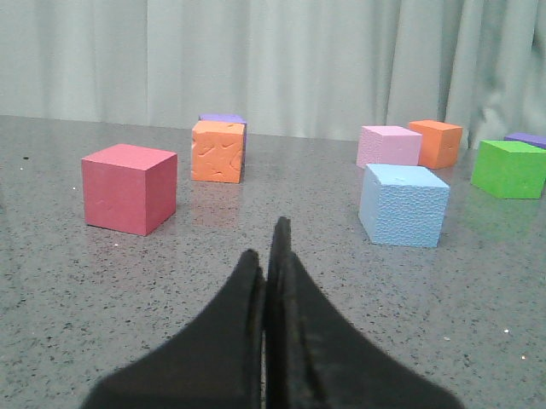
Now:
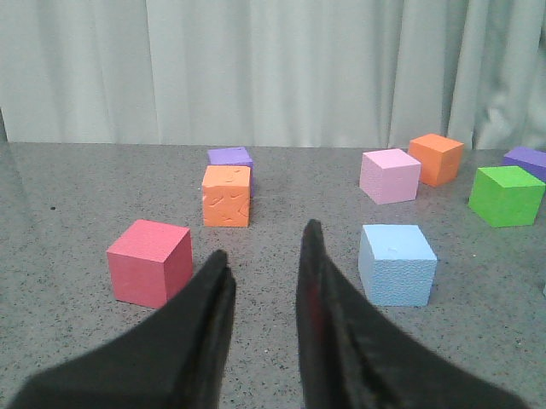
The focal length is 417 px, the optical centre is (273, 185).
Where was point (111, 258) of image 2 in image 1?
[85, 168]
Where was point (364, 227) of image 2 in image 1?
[368, 167]
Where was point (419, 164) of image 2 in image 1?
[419, 136]
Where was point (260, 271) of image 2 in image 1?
[251, 213]
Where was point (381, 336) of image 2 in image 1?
on the gripper
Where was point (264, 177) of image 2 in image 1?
[257, 152]
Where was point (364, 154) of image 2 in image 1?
[363, 127]
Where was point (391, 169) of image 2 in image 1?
[391, 137]
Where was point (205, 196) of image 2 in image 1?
[194, 144]
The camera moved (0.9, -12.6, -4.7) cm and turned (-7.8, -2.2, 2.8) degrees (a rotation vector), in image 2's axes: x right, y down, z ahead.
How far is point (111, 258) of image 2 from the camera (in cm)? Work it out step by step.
Match in image 1: (85, 168)
Lens distortion: small
Without the rotation = (85, 168) rotated by (7.8, 2.2, -2.8) degrees = (100, 120)
Shift in y = 120 − 258 = -138 px
Pixels from centre = 120 − 185 = -65 px
Depth = (focal length × move down − pixels from centre × move ahead) / shift = (417 × (-12.6) − (-65) × (-4.7)) / (-138) = (-5254.2 − 305.5) / (-138) = -5559.7 / (-138) = 40.3 cm
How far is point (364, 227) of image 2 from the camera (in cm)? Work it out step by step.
Match in image 1: (368, 167)
Lens distortion: small
Without the rotation = (368, 167) rotated by (7.8, 2.2, -2.8) degrees = (384, 104)
Shift in y = 104 − 227 = -123 px
Pixels from centre = 104 − 185 = -81 px
Depth = (focal length × move down − pixels from centre × move ahead) / shift = (417 × (-12.6) − (-81) × (-4.7)) / (-123) = (-5254.2 − 380.7) / (-123) = -5634.9 / (-123) = 45.8 cm
